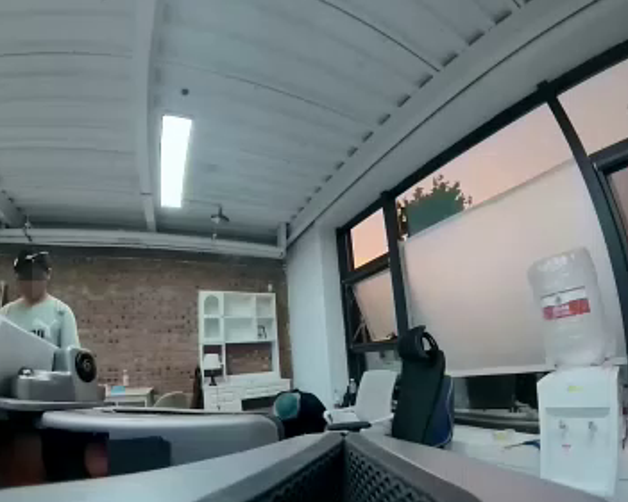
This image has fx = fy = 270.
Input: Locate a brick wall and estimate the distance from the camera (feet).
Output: x=124, y=326, 10 ft
